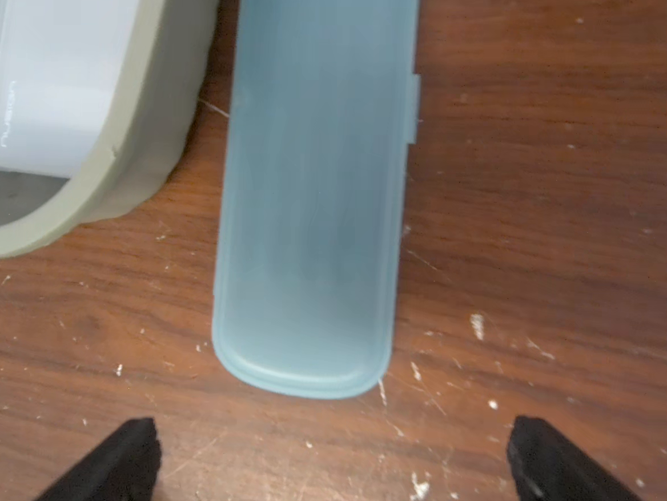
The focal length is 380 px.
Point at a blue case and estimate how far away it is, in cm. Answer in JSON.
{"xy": [325, 91], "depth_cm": 15.1}
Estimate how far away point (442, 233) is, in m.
0.161
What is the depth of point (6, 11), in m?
0.168
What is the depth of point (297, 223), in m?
0.151
